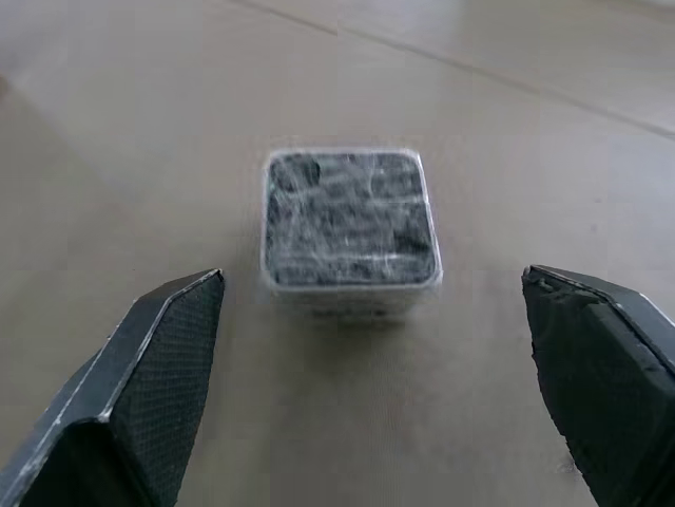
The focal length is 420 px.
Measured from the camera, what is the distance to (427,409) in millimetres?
101

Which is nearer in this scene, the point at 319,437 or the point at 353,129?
the point at 319,437

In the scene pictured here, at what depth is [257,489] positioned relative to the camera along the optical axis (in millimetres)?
89

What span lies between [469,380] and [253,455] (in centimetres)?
5.5

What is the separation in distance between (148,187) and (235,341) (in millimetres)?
65

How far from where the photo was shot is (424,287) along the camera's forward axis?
0.301 ft

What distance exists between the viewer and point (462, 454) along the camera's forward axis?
9.5 cm

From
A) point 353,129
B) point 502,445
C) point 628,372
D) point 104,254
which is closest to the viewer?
point 628,372

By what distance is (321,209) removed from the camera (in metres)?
0.100

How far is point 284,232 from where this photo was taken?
9.7cm

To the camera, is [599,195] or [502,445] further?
[599,195]

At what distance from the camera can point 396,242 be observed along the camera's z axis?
0.316 feet

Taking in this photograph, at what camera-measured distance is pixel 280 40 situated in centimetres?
18.7

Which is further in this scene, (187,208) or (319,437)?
(187,208)

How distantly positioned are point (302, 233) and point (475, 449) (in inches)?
2.51

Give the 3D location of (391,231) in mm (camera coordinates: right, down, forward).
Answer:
(14, -5, 98)

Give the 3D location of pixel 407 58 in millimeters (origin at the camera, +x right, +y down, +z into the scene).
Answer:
(33, -86, 183)

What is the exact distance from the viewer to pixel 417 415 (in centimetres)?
10.1

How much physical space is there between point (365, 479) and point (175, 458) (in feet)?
0.147

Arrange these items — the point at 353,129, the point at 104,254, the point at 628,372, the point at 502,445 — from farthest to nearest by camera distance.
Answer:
the point at 353,129
the point at 104,254
the point at 502,445
the point at 628,372

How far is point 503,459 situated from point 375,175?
73 millimetres

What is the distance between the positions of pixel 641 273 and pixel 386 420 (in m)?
0.092

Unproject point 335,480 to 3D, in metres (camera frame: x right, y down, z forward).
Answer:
(0.001, 0.051, 0.093)
